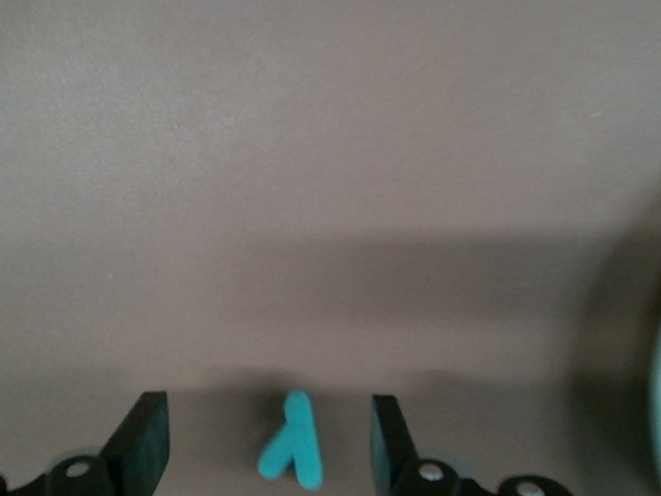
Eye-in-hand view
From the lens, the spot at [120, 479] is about 0.118 m away.
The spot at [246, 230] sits 0.191 m from the camera.
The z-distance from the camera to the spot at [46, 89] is 0.184 m.
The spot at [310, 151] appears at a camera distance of 0.188 m.
